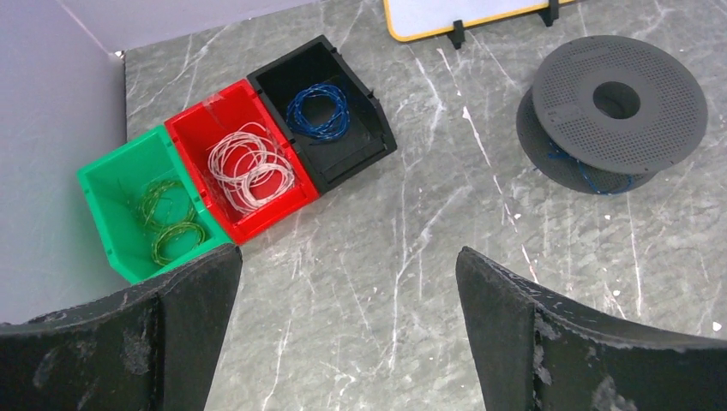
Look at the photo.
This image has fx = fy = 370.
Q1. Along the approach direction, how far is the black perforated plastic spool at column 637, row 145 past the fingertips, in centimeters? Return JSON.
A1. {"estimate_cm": 24.7}

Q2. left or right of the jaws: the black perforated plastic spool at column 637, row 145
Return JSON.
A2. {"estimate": "right"}

